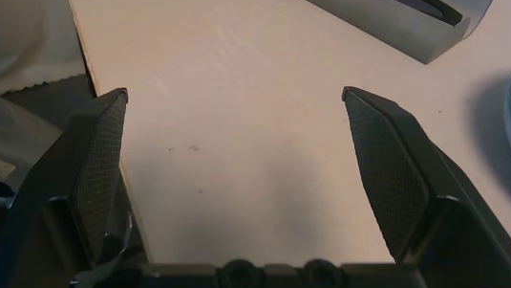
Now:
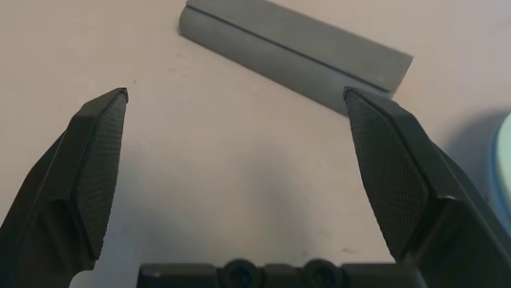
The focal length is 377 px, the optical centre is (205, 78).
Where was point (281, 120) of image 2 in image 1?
[351, 49]
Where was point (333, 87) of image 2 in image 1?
[397, 29]
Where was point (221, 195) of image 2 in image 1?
[298, 82]
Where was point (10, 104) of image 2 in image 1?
[160, 13]
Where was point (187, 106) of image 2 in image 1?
[282, 31]
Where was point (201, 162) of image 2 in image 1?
[287, 62]
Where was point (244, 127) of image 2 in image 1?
[322, 49]
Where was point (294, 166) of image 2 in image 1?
[355, 76]
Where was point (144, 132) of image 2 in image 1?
[249, 41]
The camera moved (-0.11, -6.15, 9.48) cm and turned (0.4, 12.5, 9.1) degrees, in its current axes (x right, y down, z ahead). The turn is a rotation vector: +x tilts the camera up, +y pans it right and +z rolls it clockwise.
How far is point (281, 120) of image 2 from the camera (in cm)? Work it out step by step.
Match in image 1: (351, 49)
Lens distortion: small
Without the rotation = (351, 49) rotated by (-0.4, -12.5, -9.1) degrees = (257, 38)
Disparity in y = 38 - 120 = -82 px
Pixels from centre = 38 - 78 = -40 px
Depth = (focal length * move down - pixels from centre * move ahead) / disparity = (377 * (-6.15) - (-40) * 9.48) / (-82) = (-2318.55 - (-379.2)) / (-82) = -1939.35 / (-82) = 23.7 cm
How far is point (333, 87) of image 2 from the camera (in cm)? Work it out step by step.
Match in image 1: (397, 29)
Lens distortion: small
Without the rotation = (397, 29) rotated by (-0.4, -12.5, -9.1) degrees = (294, 14)
Disparity in y = 14 - 87 = -73 px
Pixels from centre = 14 - 78 = -64 px
Depth = (focal length * move down - pixels from centre * move ahead) / disparity = (377 * (-6.15) - (-64) * 9.48) / (-73) = (-2318.55 - (-606.72)) / (-73) = -1711.83 / (-73) = 23.4 cm
